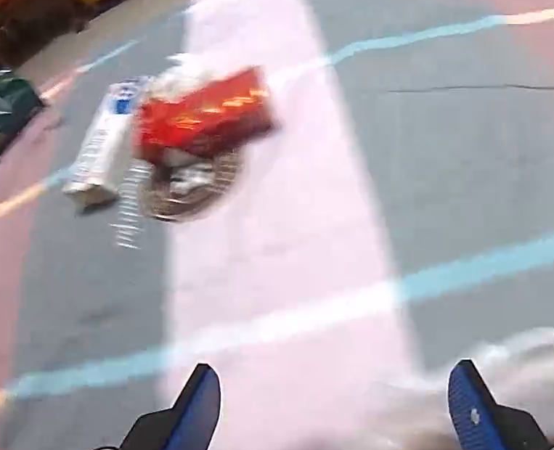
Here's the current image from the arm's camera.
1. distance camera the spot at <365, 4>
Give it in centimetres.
37.9 centimetres
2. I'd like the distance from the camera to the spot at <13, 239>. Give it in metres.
0.376 metres
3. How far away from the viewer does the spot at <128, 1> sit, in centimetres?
210.6 centimetres
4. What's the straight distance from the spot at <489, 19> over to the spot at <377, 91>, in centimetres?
12.7 centimetres
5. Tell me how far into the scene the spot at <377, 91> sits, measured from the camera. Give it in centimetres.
30.4 centimetres
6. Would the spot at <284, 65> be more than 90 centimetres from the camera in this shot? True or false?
false
